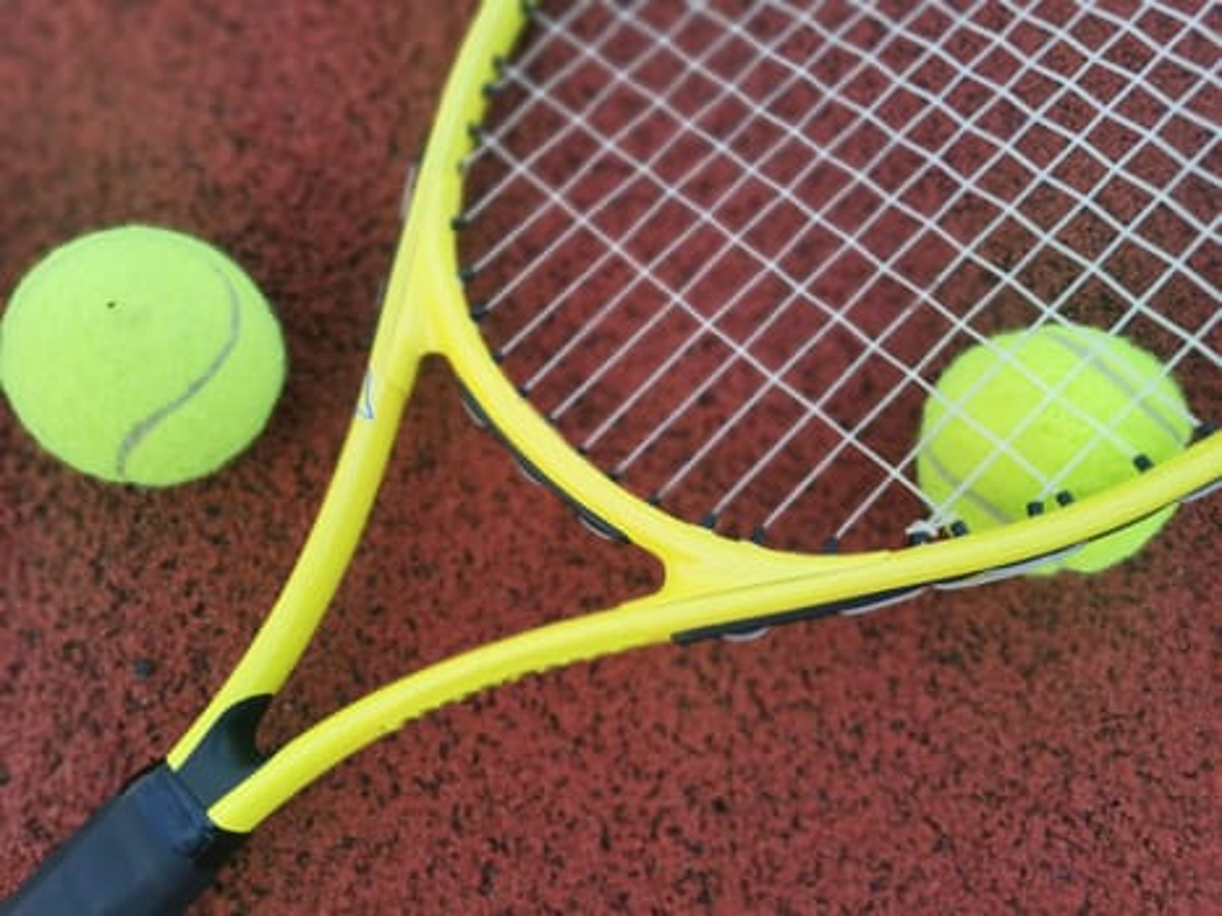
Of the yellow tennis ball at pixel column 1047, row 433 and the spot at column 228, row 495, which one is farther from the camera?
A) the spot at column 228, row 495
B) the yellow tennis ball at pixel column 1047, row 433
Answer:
A
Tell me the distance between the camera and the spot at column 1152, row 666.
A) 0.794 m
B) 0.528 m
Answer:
B
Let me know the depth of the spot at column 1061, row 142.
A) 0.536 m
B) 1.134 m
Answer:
A
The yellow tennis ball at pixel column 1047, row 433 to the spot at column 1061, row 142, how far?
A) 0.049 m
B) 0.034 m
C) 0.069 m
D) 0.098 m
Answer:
D
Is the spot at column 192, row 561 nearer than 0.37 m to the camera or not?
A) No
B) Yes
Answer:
A
